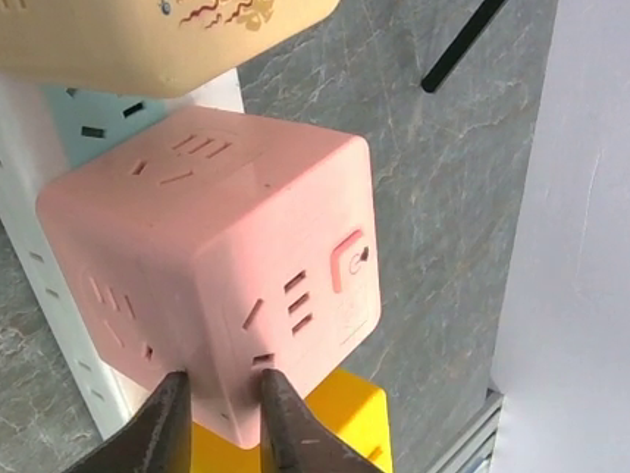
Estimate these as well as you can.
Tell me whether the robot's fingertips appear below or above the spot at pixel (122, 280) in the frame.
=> below
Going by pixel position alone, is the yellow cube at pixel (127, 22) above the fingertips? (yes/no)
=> yes
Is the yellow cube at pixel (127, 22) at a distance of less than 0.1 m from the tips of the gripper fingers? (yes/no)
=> yes
